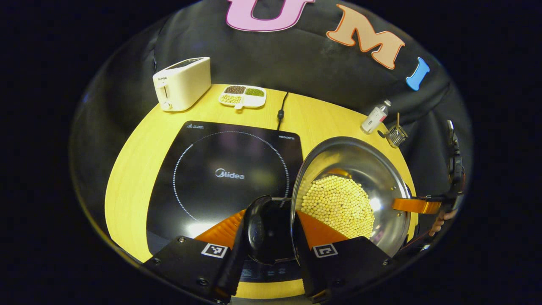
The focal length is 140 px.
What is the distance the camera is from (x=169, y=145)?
255 mm

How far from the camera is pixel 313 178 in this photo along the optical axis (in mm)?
201

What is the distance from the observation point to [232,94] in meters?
0.404

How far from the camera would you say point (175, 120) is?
0.302 meters

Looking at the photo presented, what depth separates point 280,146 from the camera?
10.40 inches

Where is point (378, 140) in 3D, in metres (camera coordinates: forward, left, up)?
(0.453, -0.469, 0.071)

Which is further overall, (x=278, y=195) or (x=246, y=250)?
(x=278, y=195)

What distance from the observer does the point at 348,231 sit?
6.03 inches

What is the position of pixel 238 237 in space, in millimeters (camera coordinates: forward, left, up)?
(83, 25, -72)

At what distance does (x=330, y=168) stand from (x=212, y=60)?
56.4cm

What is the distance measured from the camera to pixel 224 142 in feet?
0.792

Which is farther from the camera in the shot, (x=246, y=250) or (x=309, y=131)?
(x=309, y=131)

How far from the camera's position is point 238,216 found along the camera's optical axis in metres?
0.120

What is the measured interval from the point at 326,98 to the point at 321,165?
0.469 m

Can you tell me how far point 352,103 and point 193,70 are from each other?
2.139ft

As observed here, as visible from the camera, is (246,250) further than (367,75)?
No

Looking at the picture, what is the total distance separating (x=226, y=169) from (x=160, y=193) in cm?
12.8

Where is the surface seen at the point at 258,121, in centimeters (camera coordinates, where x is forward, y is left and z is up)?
(36.6, 3.3, 10.5)

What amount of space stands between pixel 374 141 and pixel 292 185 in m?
0.468

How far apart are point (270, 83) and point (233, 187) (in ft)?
1.550

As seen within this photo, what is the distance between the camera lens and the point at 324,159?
0.186m

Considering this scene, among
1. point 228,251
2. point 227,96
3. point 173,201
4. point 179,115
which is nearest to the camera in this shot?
point 228,251

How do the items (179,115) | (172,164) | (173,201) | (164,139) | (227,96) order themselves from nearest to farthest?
(173,201), (172,164), (164,139), (179,115), (227,96)
